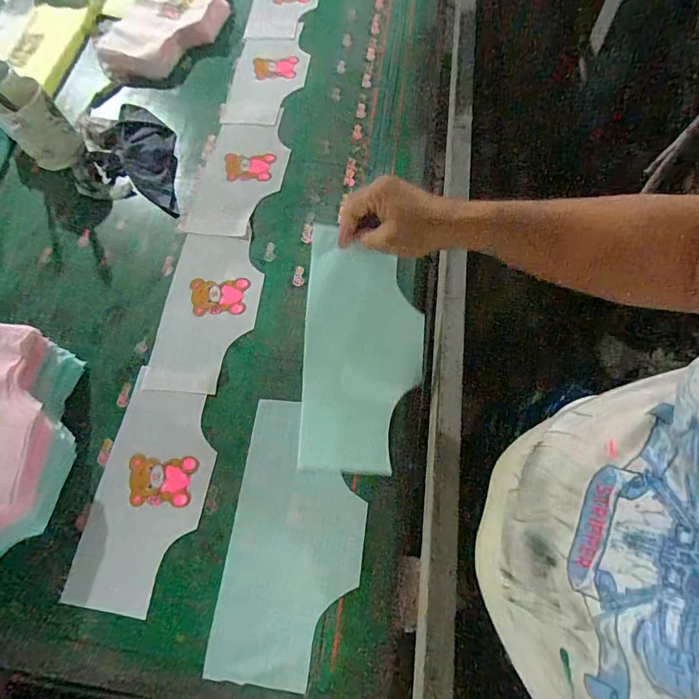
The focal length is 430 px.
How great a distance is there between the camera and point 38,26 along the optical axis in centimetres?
88.4

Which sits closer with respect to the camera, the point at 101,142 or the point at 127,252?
the point at 127,252

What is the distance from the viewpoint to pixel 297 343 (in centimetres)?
57.9

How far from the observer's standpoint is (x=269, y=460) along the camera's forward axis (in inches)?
20.59

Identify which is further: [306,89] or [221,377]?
[306,89]

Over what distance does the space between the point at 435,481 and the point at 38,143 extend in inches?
31.47

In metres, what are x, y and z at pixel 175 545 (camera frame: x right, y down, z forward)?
(-0.203, 0.229, 0.496)

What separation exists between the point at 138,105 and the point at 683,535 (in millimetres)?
975

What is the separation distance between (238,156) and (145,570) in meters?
0.627

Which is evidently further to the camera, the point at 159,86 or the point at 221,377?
the point at 159,86

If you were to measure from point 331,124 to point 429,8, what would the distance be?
536mm

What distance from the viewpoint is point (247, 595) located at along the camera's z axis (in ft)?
1.566

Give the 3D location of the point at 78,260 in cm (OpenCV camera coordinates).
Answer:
(-42.8, -14.0, 67.1)

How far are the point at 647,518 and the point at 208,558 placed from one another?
44.0 cm

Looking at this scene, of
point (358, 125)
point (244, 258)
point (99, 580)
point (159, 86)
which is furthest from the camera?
point (159, 86)

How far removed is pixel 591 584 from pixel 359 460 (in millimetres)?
300

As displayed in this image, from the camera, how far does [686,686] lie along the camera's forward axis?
198 mm

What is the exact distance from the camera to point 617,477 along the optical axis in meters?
0.280

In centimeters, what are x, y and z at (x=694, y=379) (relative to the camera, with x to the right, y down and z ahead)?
(20.7, 1.8, 25.5)

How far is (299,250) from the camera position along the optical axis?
644mm

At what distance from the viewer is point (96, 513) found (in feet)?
1.682

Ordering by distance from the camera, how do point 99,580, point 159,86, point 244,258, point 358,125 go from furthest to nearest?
point 159,86 > point 358,125 > point 244,258 > point 99,580

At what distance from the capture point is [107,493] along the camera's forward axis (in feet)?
1.707
